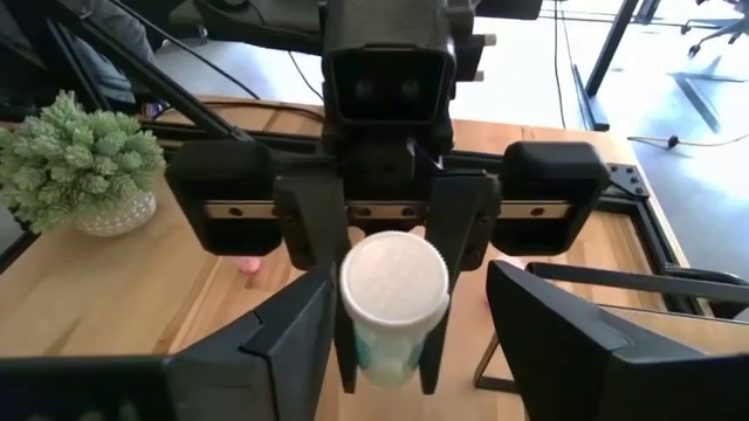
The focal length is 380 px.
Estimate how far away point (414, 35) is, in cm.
13.6
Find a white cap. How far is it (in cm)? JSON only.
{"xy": [393, 269], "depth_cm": 9.7}
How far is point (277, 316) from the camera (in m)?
0.071
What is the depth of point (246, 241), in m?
0.187
